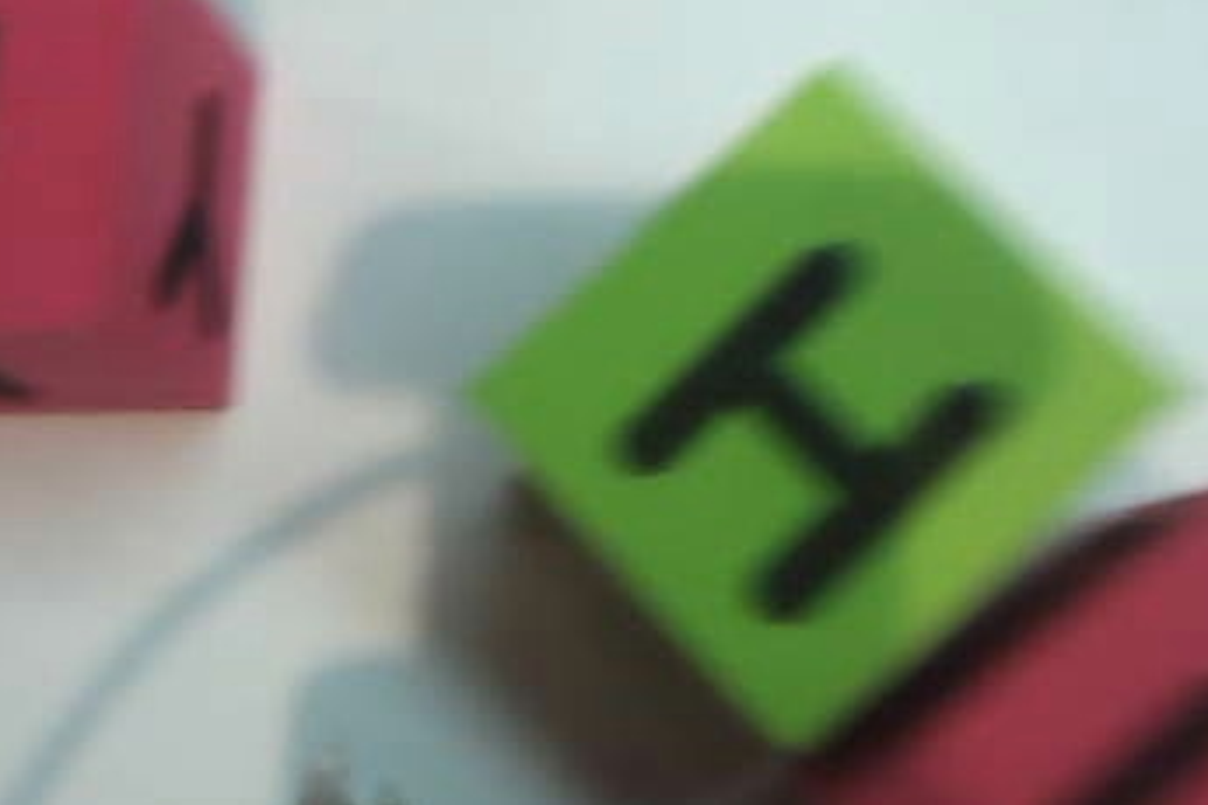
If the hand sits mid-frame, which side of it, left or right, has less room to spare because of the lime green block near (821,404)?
Right
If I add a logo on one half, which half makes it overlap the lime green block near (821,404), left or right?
Right
